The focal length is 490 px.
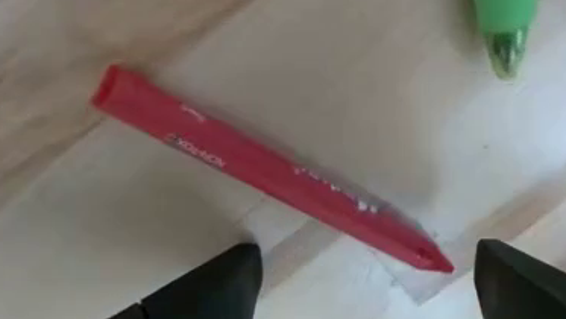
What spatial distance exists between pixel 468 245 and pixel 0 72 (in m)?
0.093

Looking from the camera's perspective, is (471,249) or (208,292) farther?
(471,249)

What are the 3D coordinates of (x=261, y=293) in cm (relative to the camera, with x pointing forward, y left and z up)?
(10.2, 0.4, -2.8)

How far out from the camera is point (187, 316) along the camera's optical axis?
0.072m

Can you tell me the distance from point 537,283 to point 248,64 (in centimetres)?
6.0

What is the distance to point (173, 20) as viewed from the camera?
0.075m

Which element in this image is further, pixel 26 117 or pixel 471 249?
pixel 471 249

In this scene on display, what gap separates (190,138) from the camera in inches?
3.23

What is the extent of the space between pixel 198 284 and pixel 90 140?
29mm

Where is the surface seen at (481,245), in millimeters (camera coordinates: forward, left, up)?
(98, -41, -18)

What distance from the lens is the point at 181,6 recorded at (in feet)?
0.245

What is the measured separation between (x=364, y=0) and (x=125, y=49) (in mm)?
38

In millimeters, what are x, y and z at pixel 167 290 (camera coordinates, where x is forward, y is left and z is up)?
(79, 18, -21)

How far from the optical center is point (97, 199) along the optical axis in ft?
0.281

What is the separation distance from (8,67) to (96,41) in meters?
0.013

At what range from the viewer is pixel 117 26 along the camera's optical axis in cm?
7.4

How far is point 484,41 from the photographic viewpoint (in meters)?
0.085

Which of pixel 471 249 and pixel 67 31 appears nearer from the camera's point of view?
pixel 67 31

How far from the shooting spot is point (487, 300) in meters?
0.094

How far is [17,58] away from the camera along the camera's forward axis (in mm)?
74

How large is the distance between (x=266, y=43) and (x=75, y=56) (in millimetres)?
28
